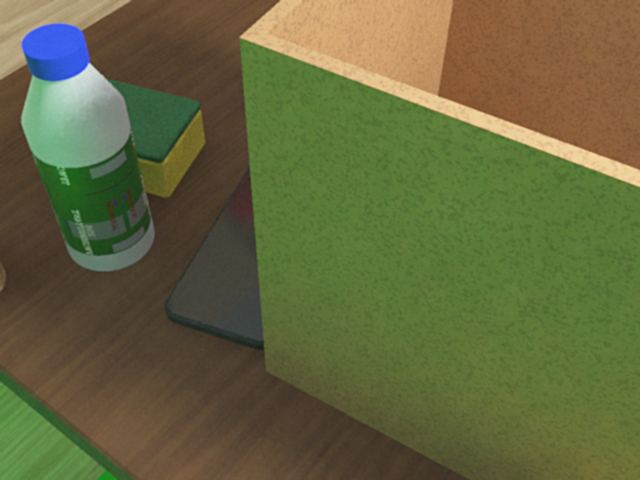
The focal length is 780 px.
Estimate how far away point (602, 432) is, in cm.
30.9
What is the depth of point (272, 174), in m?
0.309
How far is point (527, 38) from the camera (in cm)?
43.1
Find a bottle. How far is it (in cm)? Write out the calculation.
Pixel: (84, 152)
Endpoints: (36, 162), (131, 130)
Size in the image = √((131 − 36)² + (162 − 130)²) = 100 px
Actual size ≈ 5.3 cm
Distance = focal length × actual size ÷ size in the image = 780 × 5.3 ÷ 100 = 41.3 cm
